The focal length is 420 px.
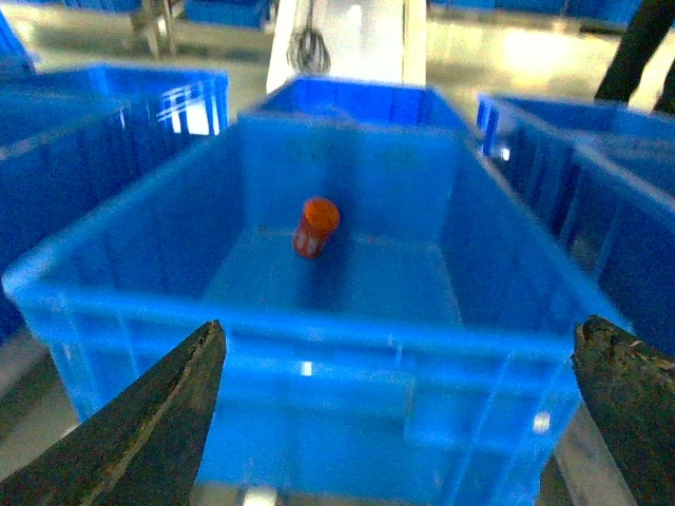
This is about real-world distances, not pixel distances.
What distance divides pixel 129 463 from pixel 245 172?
563 millimetres

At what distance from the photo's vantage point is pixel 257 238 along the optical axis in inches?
23.75

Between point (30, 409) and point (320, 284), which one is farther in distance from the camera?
point (320, 284)

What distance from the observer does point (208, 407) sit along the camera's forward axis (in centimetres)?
9.1

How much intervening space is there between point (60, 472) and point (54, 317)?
17.8cm

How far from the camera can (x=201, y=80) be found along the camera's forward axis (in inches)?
34.19

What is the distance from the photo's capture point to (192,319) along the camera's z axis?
0.195 metres

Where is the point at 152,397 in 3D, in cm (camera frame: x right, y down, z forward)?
(-3.3, 2.3, 7.2)

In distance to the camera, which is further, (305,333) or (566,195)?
(566,195)

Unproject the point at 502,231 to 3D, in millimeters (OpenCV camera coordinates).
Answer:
(142, -28, 375)

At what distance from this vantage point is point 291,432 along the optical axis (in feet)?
0.763

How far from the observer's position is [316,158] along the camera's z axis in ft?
1.919

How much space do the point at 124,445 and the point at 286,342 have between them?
13.5 centimetres

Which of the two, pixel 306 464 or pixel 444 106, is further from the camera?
pixel 444 106

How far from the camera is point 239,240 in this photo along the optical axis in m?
0.592

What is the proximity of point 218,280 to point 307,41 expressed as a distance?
1.048m

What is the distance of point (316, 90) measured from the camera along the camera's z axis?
0.971m

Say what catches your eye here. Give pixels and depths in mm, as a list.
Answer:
- orange cap (316, 226): 534 mm
